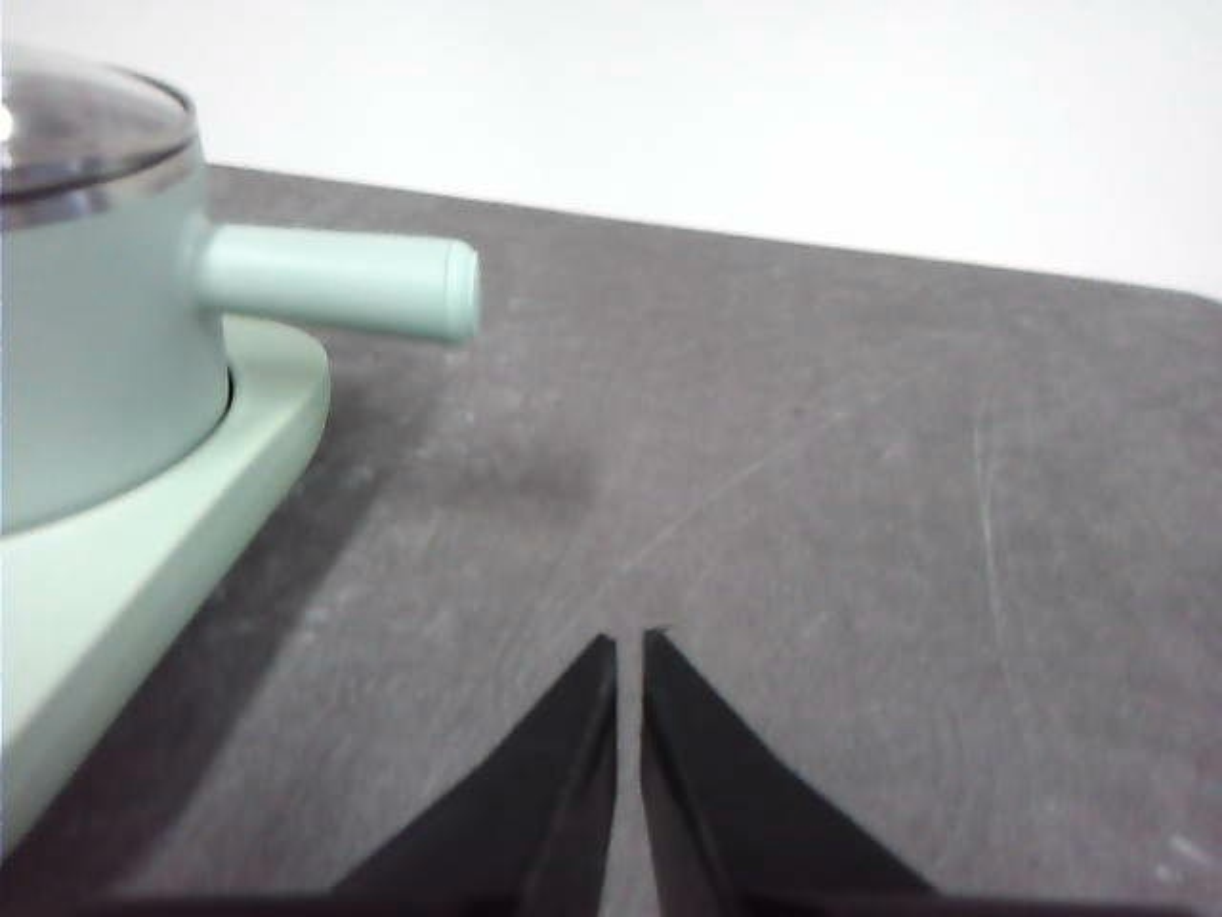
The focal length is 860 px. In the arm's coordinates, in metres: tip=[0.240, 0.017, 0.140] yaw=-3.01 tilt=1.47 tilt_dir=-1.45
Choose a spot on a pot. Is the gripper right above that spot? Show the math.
Pot: at (86, 352)
Where the gripper would land: below the picture
Offset right in the picture ~ -0.143 m
Offset up in the picture ~ 0.119 m
Picture right, in the arm's axes = (cos(yaw), sin(yaw)) = (cos(-3.01), sin(-3.01)) = (-0.991, -0.131)
Picture up, in the arm's axes = (-sin(yaw), cos(yaw)) = (0.131, -0.991)
Move = offset right * picture right + offset up * picture up = -0.143 * (-0.991, -0.131) + 0.119 * (0.131, -0.991) = (0.157, -0.099) m
Goal = tip + move = (0.240, 0.017) + (0.157, -0.099) = (0.397, -0.082) m
Length of the move = sqrt(0.157**2 + (-0.099)**2) = 0.186 m
Lined up (within 0.02 m)? 0.186 >= 0.02, so no
